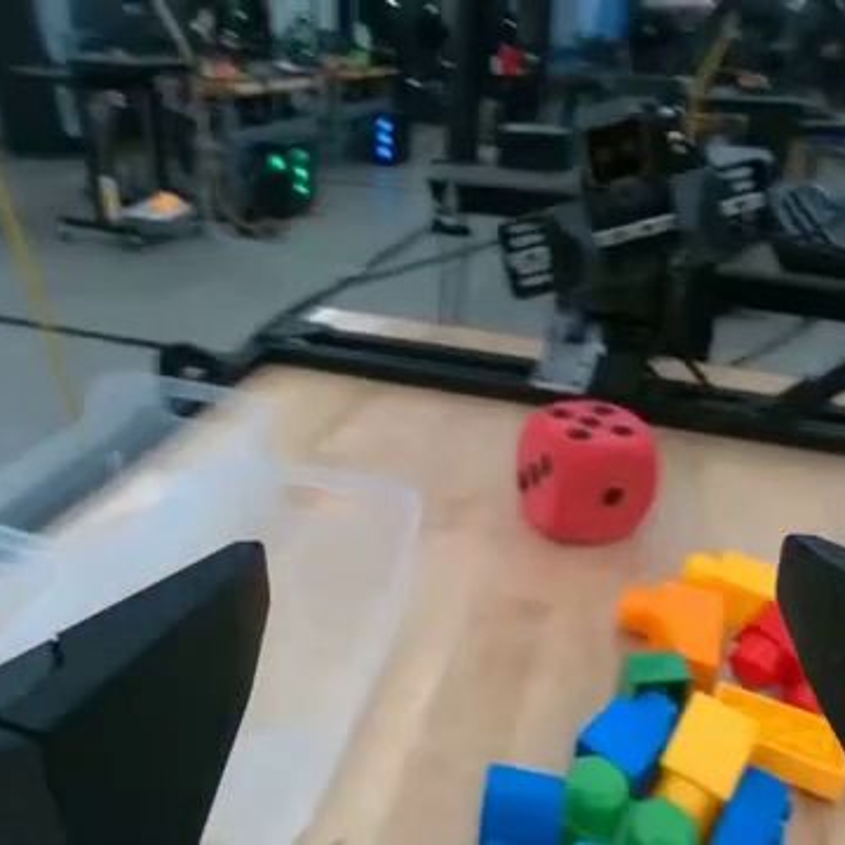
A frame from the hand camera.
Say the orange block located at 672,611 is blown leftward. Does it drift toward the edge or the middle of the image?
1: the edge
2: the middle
2
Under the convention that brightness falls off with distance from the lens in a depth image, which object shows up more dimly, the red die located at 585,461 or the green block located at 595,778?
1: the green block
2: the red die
2
